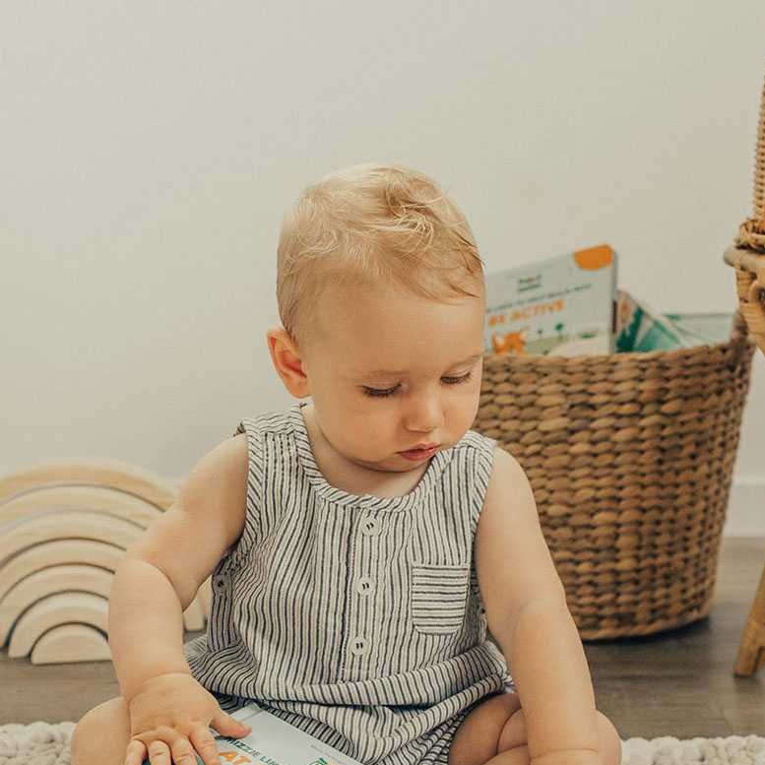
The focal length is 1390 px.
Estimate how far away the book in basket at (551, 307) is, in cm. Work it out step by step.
Opposite edges: (486, 300), (616, 300)
Physical size ≈ 14.3 cm
Size in pixels = 616 − 486 = 130 px
Distance from the camera = focal length × physical size ÷ size in pixels = 1390 × 14.3 ÷ 130 = 152.9 cm
